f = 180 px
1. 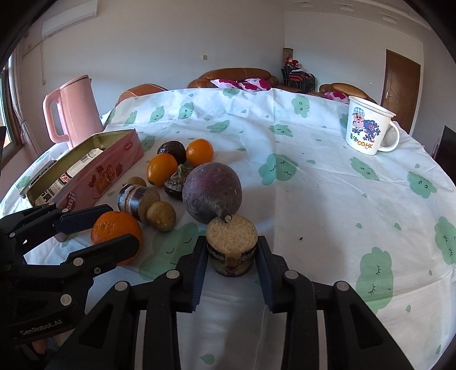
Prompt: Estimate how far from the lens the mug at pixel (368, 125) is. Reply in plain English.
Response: The mug at pixel (368, 125) sits about 21.8 centimeters away.

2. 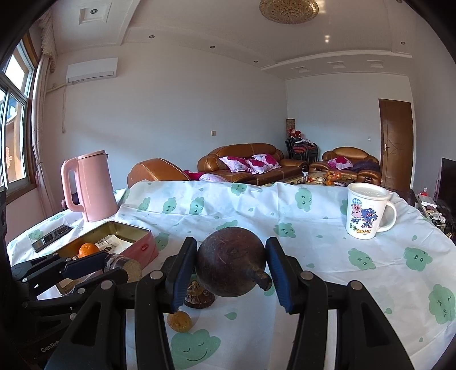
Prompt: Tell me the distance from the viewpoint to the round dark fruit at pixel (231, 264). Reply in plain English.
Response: Close to 9.5 centimeters.

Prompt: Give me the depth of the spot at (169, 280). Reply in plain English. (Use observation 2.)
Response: It's about 7.3 centimeters away.

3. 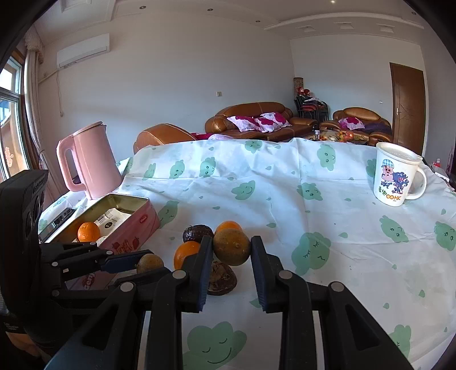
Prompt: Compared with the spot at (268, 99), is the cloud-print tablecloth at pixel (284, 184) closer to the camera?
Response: Yes

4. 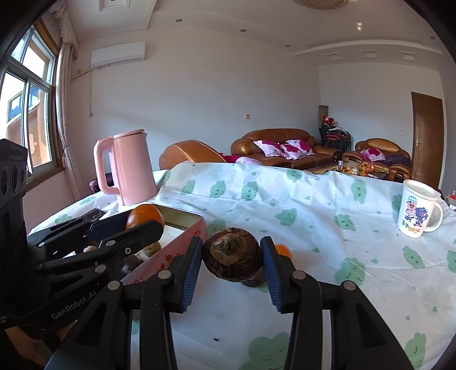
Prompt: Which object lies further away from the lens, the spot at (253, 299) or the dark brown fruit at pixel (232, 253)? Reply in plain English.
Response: The spot at (253, 299).

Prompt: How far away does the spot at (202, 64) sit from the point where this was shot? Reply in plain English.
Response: About 216.7 centimeters from the camera.

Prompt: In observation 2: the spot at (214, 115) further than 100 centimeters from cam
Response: Yes

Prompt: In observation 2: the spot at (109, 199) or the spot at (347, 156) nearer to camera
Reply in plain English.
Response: Going with the spot at (109, 199).

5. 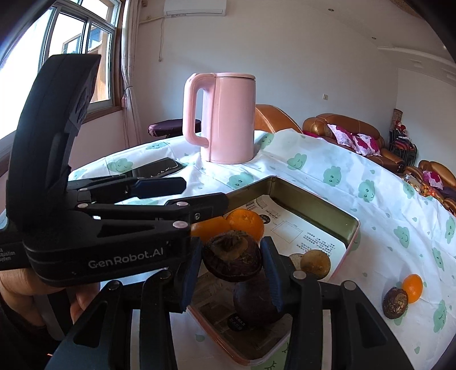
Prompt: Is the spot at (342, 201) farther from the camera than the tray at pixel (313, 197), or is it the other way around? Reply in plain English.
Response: The spot at (342, 201) is more distant.

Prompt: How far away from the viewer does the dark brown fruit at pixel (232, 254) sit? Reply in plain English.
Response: 10.3 centimeters or so.

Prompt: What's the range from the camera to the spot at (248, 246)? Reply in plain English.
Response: That's 10.7 centimeters.

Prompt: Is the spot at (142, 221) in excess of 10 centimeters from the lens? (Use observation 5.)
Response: No

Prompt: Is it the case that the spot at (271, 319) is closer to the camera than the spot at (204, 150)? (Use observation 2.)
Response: Yes

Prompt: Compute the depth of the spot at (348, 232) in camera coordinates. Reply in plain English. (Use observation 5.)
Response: Its depth is about 18.6 centimeters.

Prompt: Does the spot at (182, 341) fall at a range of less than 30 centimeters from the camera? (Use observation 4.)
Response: Yes

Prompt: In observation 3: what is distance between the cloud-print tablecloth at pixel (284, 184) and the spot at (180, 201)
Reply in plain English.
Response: They're about 20.2 centimeters apart.

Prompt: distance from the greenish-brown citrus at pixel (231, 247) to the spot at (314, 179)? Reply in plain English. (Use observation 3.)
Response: Straight line: 28.9 centimeters.

